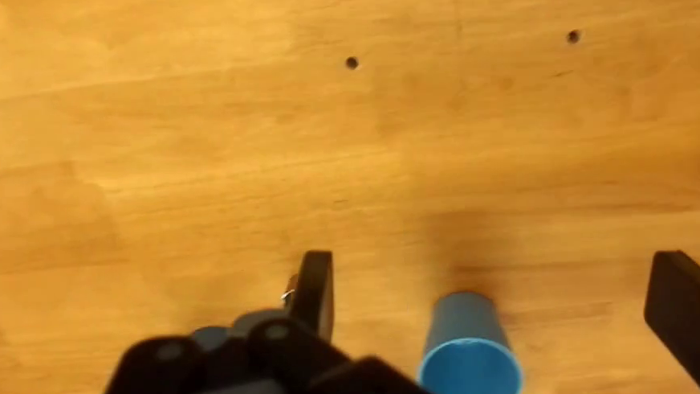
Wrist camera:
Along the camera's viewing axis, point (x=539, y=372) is 0.514 m out.
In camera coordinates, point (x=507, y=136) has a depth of 0.438 m.
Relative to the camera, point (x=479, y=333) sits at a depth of 0.426 m.
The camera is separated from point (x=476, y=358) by 0.463 m.
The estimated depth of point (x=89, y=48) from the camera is 0.461 m.
